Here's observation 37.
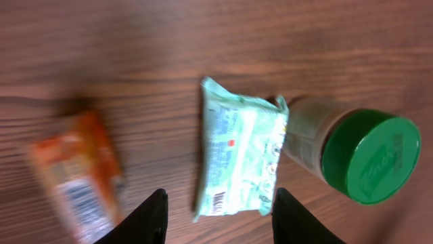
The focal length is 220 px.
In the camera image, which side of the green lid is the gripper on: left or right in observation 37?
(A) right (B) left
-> B
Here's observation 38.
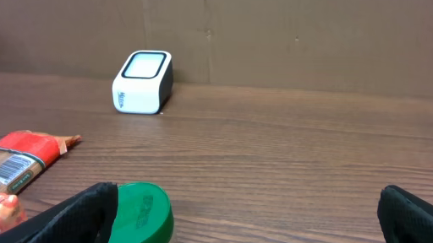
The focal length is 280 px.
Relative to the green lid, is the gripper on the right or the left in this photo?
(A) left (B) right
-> B
